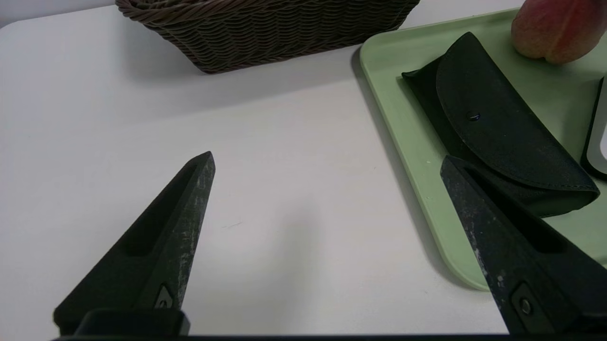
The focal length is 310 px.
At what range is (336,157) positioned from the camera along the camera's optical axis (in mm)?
274

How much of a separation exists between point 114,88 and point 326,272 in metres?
0.29

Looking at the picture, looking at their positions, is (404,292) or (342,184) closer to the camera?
(404,292)

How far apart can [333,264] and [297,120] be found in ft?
0.46

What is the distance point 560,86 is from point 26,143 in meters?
0.53

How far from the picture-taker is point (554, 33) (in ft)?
0.89

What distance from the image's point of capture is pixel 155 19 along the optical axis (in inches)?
9.05

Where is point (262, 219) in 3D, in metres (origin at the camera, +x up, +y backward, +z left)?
(-0.038, -0.250, 0.033)

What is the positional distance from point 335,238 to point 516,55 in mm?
276

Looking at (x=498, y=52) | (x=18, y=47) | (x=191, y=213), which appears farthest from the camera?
(x=18, y=47)

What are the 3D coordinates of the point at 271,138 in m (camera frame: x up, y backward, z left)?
(0.033, -0.288, 0.029)

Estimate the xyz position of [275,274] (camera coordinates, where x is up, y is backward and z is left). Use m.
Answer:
(-0.077, -0.229, 0.020)

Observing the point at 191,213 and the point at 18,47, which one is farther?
the point at 18,47

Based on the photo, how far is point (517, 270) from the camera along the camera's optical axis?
77 millimetres

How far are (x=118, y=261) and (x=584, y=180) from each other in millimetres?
273

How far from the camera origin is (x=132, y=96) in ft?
1.06

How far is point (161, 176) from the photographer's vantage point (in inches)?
10.79

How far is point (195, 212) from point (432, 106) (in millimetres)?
240

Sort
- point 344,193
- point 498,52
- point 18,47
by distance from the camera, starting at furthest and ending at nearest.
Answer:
point 18,47 → point 498,52 → point 344,193

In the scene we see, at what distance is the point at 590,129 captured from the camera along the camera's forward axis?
0.27m

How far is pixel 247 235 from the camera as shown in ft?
0.80

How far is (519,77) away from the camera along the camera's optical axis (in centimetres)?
30.4

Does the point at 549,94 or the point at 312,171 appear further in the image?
the point at 549,94
